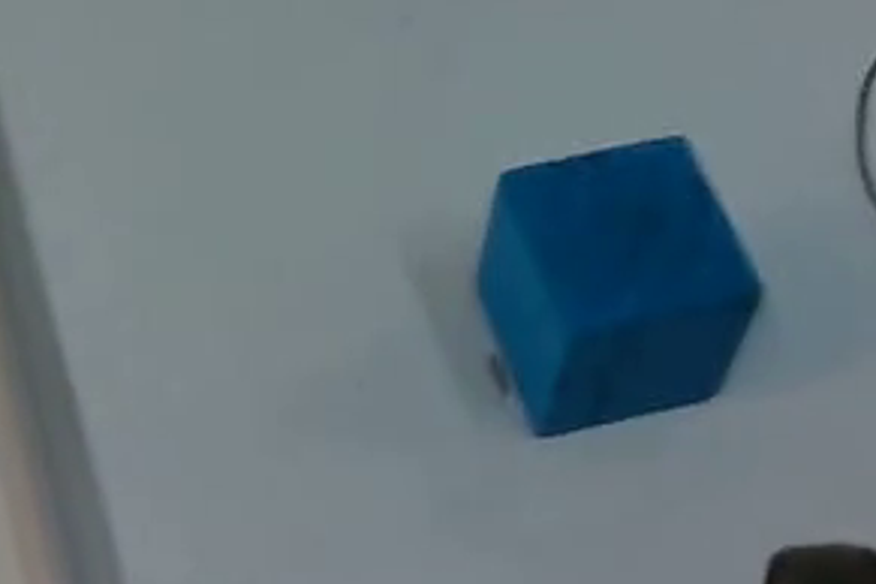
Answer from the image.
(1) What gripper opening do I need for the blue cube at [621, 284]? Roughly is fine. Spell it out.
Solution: sixty-seven millimetres
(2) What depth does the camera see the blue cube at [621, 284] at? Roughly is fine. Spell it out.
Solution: four hundred twenty-seven millimetres
